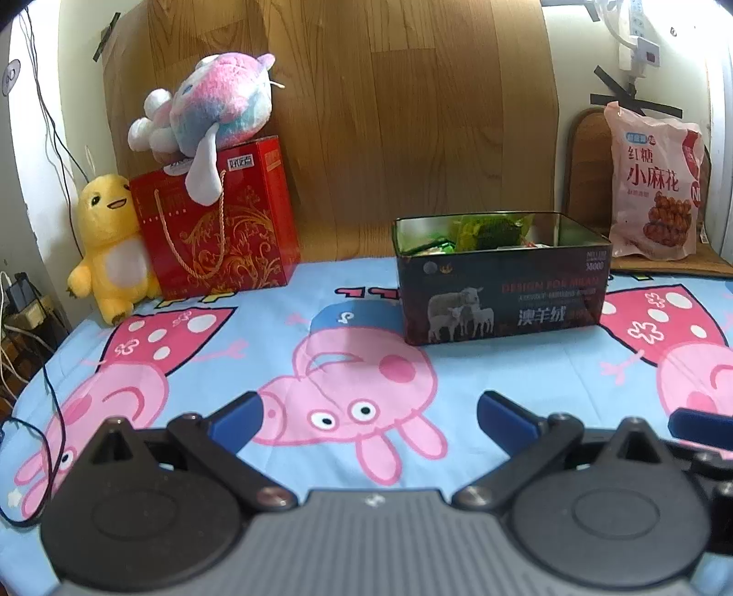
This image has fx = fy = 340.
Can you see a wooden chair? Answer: no
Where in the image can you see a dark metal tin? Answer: 502,294
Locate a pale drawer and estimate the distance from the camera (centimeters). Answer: not in frame
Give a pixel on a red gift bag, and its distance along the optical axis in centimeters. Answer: 220,225, 39.4 centimeters
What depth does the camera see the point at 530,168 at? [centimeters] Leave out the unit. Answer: 45.4
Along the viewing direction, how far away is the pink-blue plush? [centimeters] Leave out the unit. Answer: 30.6
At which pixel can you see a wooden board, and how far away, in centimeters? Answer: 367,115, 43.0 centimeters
